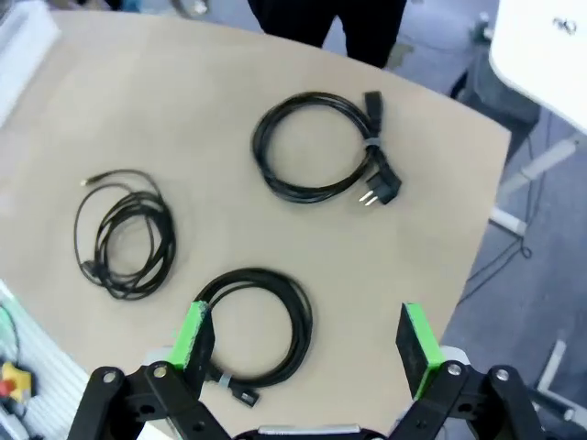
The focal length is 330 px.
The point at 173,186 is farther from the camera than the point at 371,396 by 82 mm.
